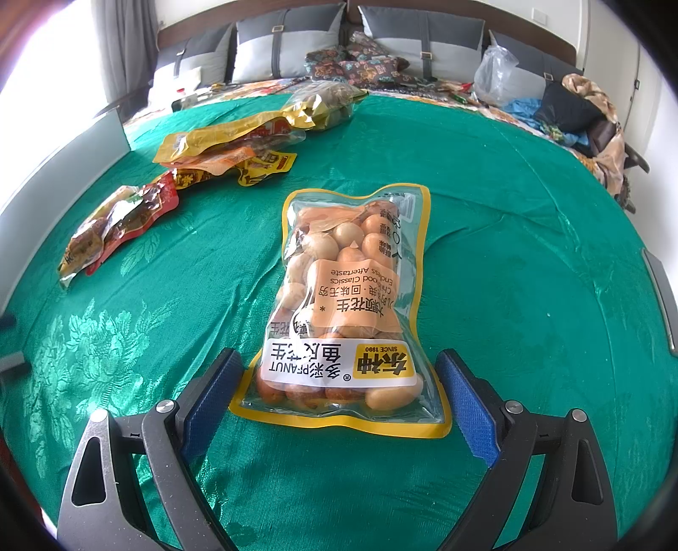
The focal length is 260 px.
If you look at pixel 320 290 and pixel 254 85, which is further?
pixel 254 85

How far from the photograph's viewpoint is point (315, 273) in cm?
11.3

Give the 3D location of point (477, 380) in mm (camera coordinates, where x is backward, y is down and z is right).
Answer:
(-81, 36, 52)

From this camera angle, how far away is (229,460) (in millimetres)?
87

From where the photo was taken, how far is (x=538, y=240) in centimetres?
16.3

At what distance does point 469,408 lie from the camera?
0.244 feet

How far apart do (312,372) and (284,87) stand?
1.014 m

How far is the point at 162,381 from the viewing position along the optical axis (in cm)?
10.6

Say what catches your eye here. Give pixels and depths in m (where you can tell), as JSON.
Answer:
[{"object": "plastic bag", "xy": [496, 76]}, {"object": "green cloth", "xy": [509, 276], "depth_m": 0.143}]

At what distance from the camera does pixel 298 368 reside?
9.6cm

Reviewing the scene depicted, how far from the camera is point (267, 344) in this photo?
0.106 meters

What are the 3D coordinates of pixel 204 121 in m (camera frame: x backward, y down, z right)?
(-0.361, -0.287, -0.236)

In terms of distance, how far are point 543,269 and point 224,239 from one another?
228 millimetres

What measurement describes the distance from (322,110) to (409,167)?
0.377 feet

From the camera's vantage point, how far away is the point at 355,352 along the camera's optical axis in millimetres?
94

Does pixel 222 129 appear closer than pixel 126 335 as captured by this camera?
No

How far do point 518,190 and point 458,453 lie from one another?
24.5cm
